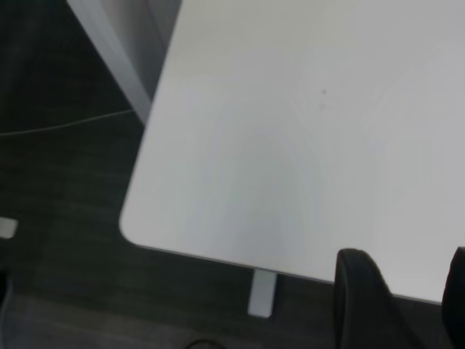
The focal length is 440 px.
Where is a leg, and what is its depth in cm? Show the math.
Location: (263, 292)
Edge pixels: (251, 292), (274, 295)
Span in pixels = sqrt((274 - 251)**2 + (295 - 292)**2) = 23 px
True span ~ 7.6 cm
Depth = focal length * true span / span in pixels = 440 * 7.6 / 23 = 145.4 cm
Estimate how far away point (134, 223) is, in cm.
55.2
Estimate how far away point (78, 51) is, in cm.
192.2
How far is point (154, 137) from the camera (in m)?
0.589
